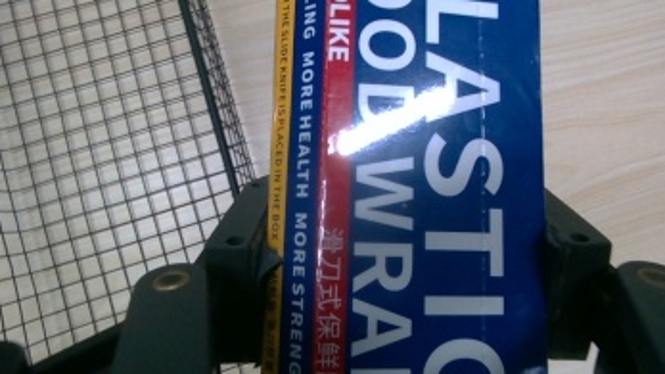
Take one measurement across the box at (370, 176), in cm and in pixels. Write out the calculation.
True span ≈ 5.1 cm
Edges: (271, 176), (541, 176)
Span in the image = 541 - 271 = 270 px
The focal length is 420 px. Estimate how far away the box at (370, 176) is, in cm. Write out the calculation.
Distance = focal length · true span / span in the image = 420 · 5.1 / 270 = 7.9 cm
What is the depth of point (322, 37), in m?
0.08
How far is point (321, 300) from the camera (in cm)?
7.2
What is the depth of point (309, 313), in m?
0.07
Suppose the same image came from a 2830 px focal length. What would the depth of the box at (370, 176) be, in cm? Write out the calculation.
Distance = focal length · true span / span in the image = 2830 · 5.1 / 270 = 53.5 cm
